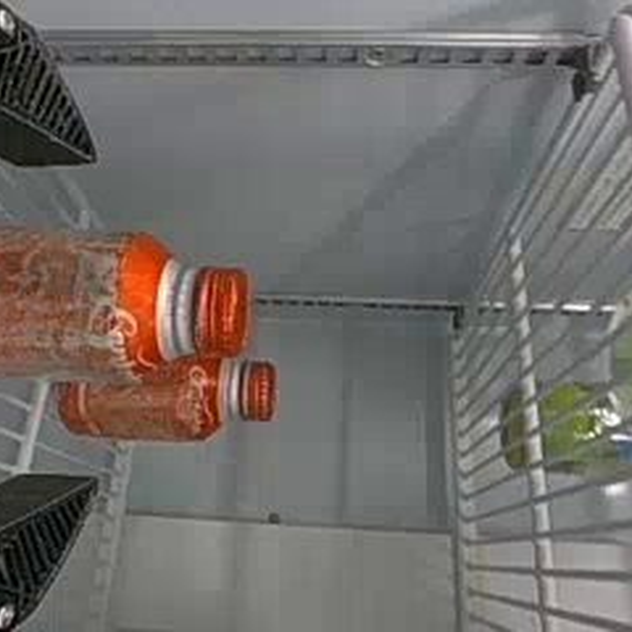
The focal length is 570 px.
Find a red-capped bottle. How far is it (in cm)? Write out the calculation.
Position in the image: (40, 304)
Opposite edges: (74, 377), (80, 232)
Span in the image = sqrt((80 - 74)^2 + (377 - 232)^2) = 145 px
Physical span ≈ 5.8 cm
Depth = focal length * physical span / span in the image = 570 * 5.8 / 145 = 22.8 cm
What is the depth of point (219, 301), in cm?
22.9
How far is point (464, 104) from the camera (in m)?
0.287
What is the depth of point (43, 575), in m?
0.147
